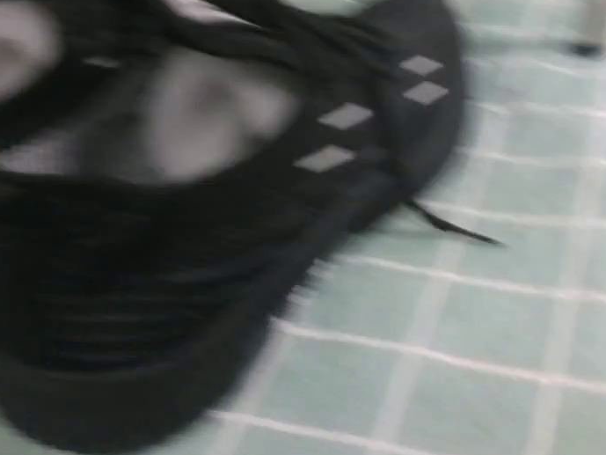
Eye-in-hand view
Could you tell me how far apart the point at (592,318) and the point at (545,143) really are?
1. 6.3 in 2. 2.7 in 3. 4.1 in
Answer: 3
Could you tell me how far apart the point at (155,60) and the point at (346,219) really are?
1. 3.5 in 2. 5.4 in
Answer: 1
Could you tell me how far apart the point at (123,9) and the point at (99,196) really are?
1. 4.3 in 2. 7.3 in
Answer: 1
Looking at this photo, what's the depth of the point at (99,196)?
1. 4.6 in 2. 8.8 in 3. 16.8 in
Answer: 2
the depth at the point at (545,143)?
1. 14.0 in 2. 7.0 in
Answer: 1
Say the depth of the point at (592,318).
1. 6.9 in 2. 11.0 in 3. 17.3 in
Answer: 2
